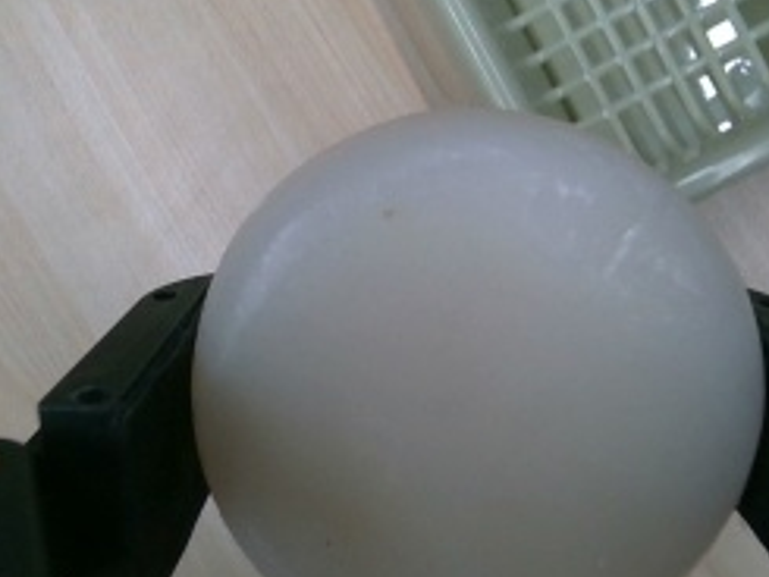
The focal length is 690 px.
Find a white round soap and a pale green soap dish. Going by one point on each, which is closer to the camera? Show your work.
White round soap: pixel (478, 365), depth ~ 7.2 cm
Pale green soap dish: pixel (682, 20), depth ~ 16.1 cm
Compare the depths: 7.2 < 16.1
Closer: white round soap
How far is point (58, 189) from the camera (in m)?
0.198
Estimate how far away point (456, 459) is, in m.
0.073
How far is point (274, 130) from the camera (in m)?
0.189
